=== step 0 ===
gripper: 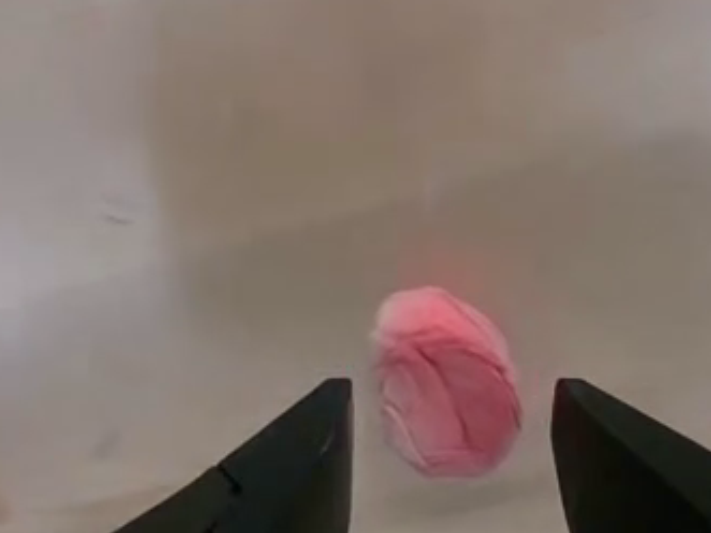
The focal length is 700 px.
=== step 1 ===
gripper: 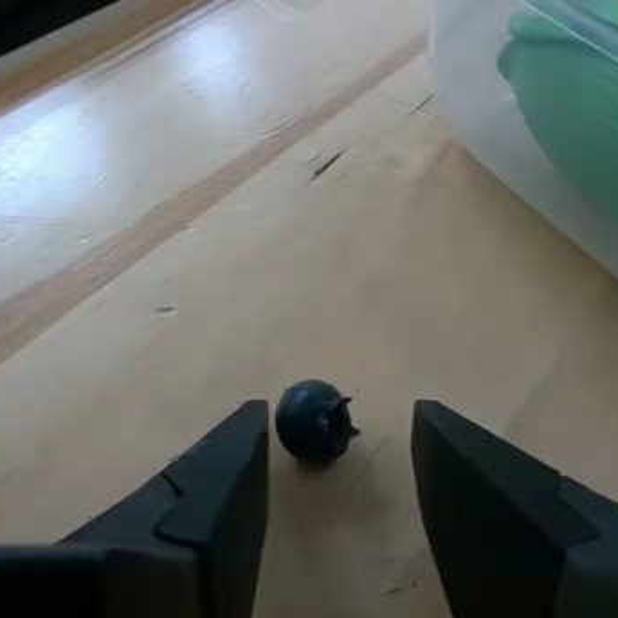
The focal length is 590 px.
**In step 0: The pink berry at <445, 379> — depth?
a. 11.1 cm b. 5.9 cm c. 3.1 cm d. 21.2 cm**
a.

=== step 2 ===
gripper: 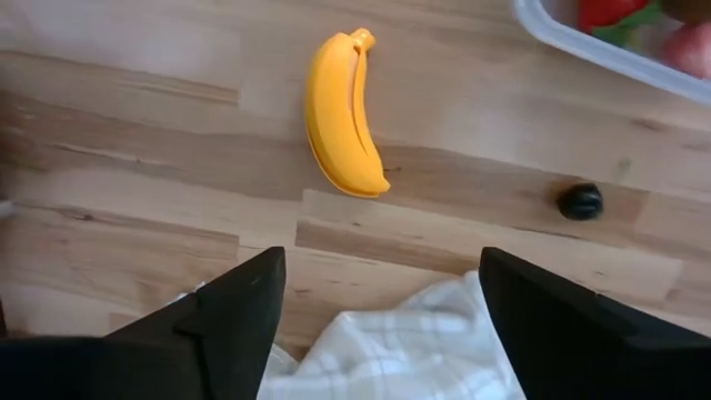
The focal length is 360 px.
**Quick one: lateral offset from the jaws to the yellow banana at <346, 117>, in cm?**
left 1.7 cm

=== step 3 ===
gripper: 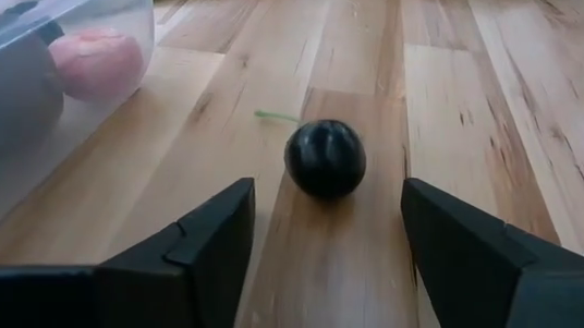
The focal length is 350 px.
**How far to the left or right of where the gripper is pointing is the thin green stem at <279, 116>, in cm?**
left 2.0 cm

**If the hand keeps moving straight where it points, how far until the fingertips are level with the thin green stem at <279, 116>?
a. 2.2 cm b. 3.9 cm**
b.

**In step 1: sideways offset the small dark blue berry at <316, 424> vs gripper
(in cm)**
left 0.7 cm

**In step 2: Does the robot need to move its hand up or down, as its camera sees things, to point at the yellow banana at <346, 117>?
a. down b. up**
b.

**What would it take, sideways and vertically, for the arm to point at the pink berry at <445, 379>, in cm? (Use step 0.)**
left 0.3 cm and up 0.5 cm

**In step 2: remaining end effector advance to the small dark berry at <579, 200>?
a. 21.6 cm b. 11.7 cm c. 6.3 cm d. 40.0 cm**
b.

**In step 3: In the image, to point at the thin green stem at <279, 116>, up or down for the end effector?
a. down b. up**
b.

